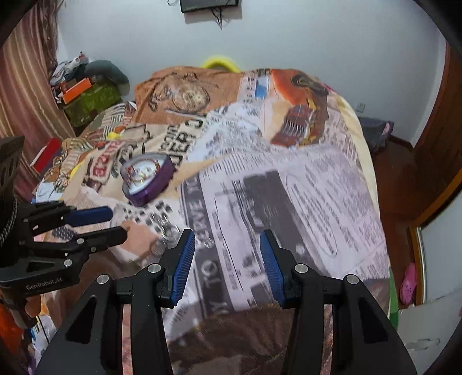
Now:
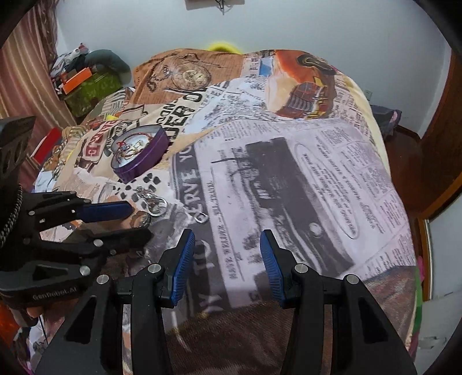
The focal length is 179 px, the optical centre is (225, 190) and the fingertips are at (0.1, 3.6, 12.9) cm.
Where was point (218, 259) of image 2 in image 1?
[223, 275]
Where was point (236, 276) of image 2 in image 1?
[237, 288]
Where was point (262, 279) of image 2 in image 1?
[257, 288]
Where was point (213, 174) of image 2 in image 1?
[216, 206]
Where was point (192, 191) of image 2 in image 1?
[199, 219]
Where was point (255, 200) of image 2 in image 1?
[252, 227]
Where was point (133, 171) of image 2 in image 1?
[143, 196]
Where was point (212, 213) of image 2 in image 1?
[217, 239]
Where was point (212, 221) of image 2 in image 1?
[217, 245]
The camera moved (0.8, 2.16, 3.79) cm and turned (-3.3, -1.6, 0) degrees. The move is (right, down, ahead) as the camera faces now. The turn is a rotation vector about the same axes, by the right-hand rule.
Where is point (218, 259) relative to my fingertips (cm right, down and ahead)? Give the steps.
Same point in image 1: (223, 275)
Lens distortion: small
Corrected for the turn = (223, 275) rotated by (3.3, 1.6, 0) degrees = (228, 263)
Shift in x = 228 - 218 = 10 px
Pixels from centre = 228 - 225 = 3 px
Depth = (focal length × move right - pixels from centre × move ahead) / shift = (179 × 0.8 - 3 × 3.79) / 10 = (143.2 - 11.37) / 10 = 131.83 / 10 = 13.2 cm
Right of the camera ≈ -0.5 cm
Down from the camera ≈ 5.4 cm
Offset = (right, down, depth) - fingertips = (-0.5, 5.4, 13.2) - (0.1, 3.6, 12.9) = (-0.6, 1.8, 0.3) cm
Is that point where the fingertips would close? maybe
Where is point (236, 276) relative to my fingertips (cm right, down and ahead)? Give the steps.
Same point in image 1: (237, 288)
Lens distortion: too large to triangulate
Depth by eye ≈ 11.4 cm
Right of the camera ≈ 0.8 cm
Down from the camera ≈ 6.0 cm
Offset = (right, down, depth) - fingertips = (0.8, 6.0, 11.4) - (0.1, 3.6, 12.9) = (0.7, 2.4, -1.5) cm
Is that point where the fingertips would close? no
